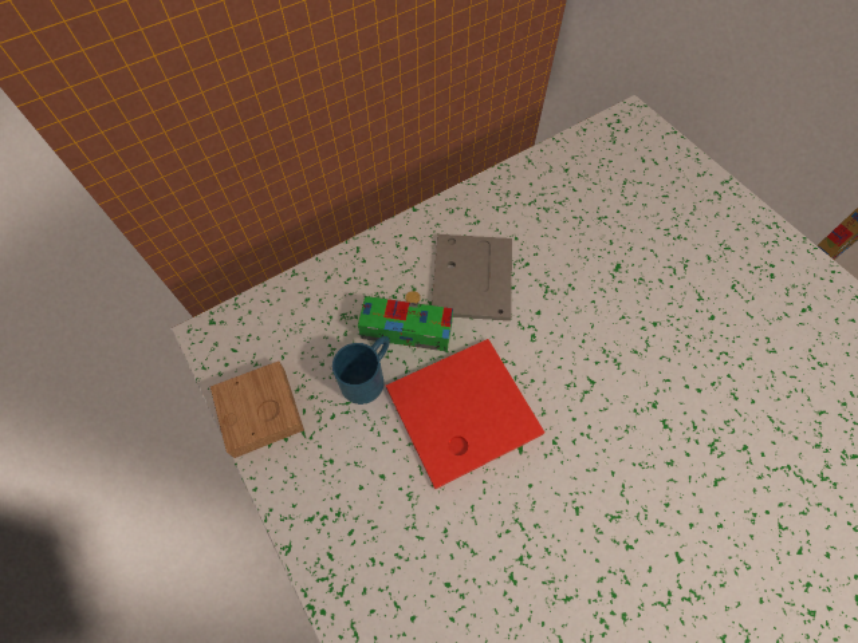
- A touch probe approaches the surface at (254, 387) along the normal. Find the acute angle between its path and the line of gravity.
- 0°
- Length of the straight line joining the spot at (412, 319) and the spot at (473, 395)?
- 0.151 m
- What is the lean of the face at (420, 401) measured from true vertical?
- 90°
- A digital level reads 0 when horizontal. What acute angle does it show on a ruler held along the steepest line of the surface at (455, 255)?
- 1°
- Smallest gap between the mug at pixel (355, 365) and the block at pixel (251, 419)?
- 0.071 m
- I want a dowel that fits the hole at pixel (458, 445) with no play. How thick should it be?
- 0.029 m
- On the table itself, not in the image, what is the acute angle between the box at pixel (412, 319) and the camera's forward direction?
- 80°
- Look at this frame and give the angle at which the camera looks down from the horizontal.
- 62°
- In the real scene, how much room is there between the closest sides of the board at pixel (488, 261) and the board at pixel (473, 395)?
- 0.041 m
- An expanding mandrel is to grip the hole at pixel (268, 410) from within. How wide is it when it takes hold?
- 0.032 m
